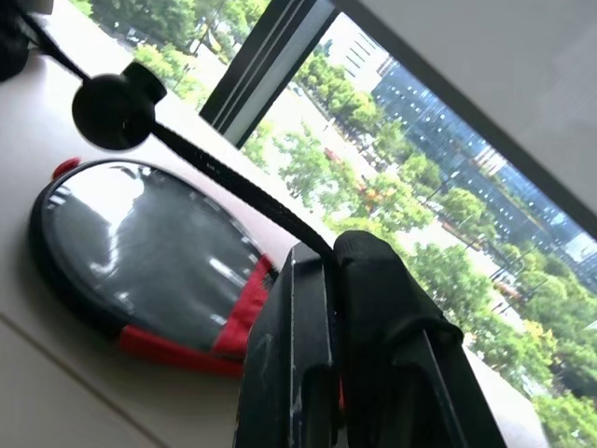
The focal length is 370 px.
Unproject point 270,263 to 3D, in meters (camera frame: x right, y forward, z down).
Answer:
(-0.024, 0.374, 0.041)

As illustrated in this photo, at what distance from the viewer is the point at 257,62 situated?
762 millimetres

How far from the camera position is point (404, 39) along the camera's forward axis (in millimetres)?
528

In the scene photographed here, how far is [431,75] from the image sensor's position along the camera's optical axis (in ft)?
1.72

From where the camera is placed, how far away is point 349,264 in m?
0.07

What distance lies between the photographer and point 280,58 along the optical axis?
2.510 feet

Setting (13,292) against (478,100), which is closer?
(13,292)

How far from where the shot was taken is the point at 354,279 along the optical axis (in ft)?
0.22

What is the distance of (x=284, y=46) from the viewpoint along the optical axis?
0.75m

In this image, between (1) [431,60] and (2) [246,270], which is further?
(1) [431,60]

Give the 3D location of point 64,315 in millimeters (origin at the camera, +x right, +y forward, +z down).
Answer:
(-133, 212, 54)

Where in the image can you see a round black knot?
[117,106]

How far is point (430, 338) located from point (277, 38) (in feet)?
2.60

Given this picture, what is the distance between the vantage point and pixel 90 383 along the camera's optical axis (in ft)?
0.64

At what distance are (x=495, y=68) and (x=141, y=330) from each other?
550mm

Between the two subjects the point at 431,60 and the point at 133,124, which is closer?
the point at 133,124

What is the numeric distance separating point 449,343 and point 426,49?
56.1 centimetres

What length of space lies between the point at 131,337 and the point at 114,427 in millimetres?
46
